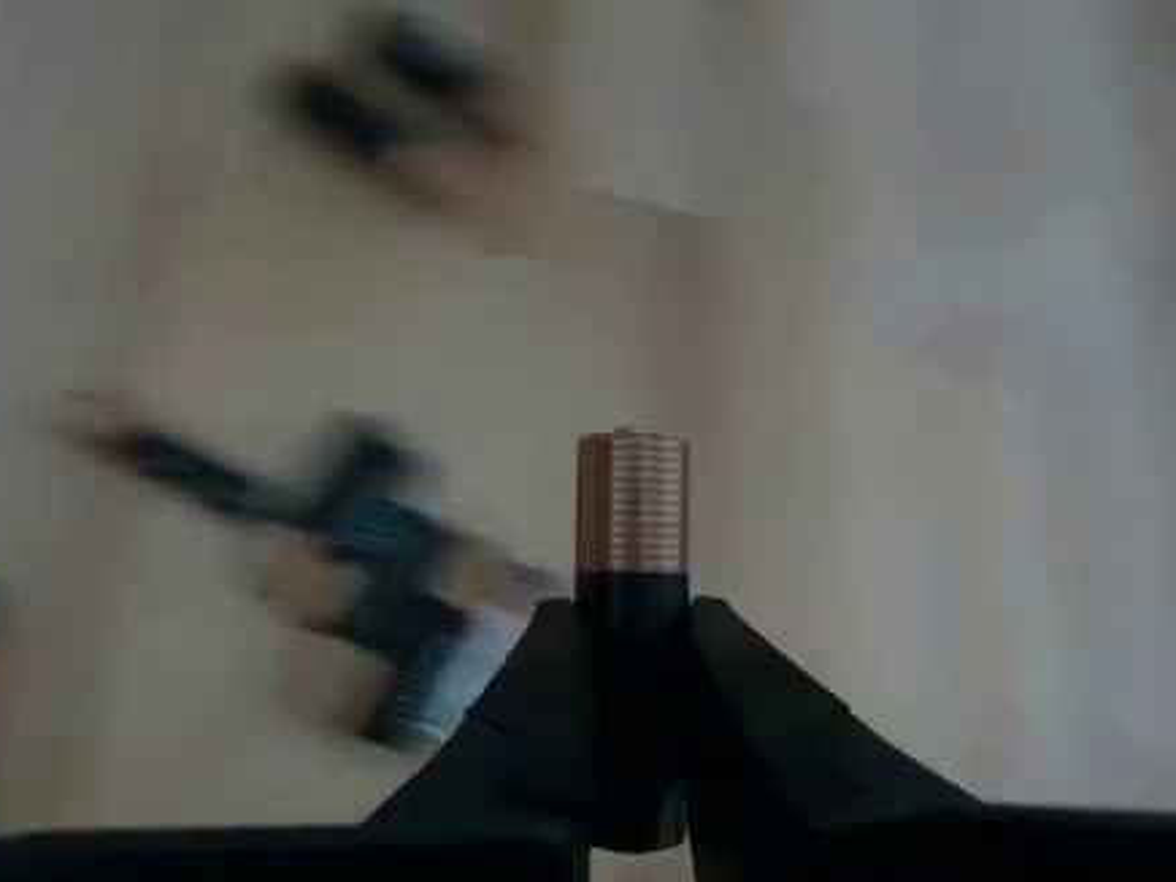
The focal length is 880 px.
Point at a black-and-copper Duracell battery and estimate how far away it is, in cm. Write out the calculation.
Pixel: (631, 482)
Edges: (632, 428), (632, 850)
Size in pixels = 850 - 428 = 422 px
Physical size: about 4.6 cm
Depth = focal length * physical size / size in pixels = 880 * 4.6 / 422 = 9.6 cm
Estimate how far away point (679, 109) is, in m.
0.251
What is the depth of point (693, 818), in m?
0.088
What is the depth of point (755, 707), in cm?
7.5
